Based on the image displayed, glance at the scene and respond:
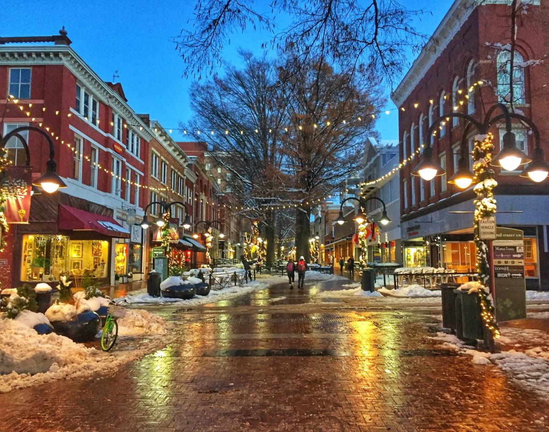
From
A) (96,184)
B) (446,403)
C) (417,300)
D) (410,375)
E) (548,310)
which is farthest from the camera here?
(96,184)

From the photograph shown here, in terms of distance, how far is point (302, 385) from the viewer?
5938 millimetres

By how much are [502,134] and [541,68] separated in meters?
3.49

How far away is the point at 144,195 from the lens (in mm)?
33188

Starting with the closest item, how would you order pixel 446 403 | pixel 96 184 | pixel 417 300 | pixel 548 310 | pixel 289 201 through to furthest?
1. pixel 446 403
2. pixel 548 310
3. pixel 417 300
4. pixel 96 184
5. pixel 289 201

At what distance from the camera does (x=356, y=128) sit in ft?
97.0

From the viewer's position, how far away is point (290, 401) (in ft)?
17.4

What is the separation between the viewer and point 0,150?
8852 mm

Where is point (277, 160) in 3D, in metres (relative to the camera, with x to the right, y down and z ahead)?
(0.23, -4.27, 34.41)

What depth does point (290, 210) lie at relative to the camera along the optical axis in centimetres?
4816

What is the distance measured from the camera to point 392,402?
5.23m

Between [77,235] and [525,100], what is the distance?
23.8 metres

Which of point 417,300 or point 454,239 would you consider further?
point 454,239

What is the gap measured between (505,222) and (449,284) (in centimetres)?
1395

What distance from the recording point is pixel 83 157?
22953 millimetres

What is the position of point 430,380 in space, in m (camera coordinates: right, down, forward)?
(2.16, 2.26, 6.13)

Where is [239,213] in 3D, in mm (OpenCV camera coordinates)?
(-2857, -168, 36250)

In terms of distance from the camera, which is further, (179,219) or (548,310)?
(179,219)

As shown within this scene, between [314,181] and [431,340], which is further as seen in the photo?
[314,181]

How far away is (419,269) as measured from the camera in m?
21.4

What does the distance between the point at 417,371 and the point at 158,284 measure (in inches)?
509

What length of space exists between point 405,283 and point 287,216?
885 inches

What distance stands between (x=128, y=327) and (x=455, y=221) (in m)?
20.0
